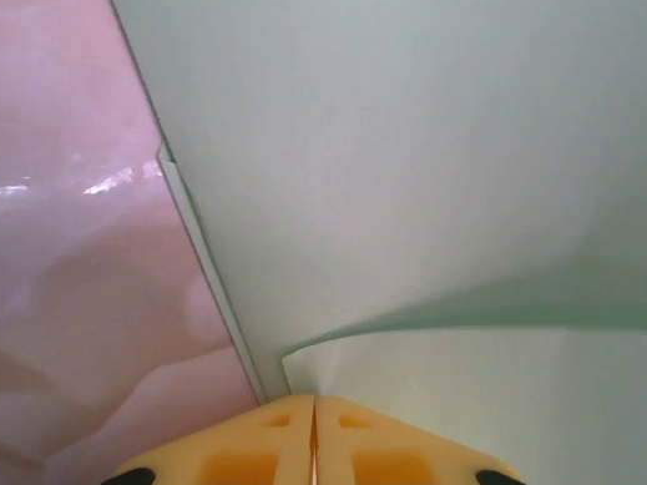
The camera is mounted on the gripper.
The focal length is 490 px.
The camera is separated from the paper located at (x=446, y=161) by 10 centimetres.
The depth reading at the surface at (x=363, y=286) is 10 centimetres.
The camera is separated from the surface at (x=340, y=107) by 9 centimetres.
